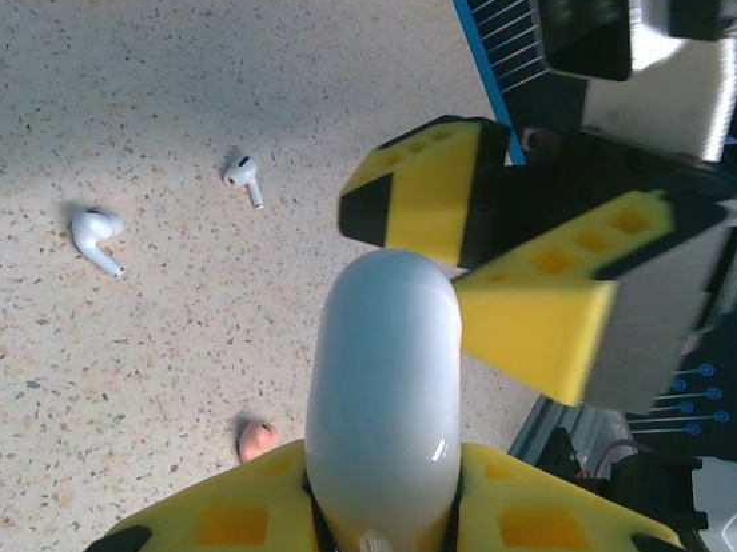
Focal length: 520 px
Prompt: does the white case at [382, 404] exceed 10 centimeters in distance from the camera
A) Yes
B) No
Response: B

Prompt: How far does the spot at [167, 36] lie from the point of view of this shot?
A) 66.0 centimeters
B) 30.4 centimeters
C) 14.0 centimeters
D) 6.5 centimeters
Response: B

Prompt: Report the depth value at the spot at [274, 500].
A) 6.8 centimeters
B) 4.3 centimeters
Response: A

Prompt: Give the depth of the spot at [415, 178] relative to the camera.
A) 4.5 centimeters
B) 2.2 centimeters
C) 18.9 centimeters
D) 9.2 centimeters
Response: C

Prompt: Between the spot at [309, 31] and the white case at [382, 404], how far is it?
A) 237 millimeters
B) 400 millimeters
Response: B

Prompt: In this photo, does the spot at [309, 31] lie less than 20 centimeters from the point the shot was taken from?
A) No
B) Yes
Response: A

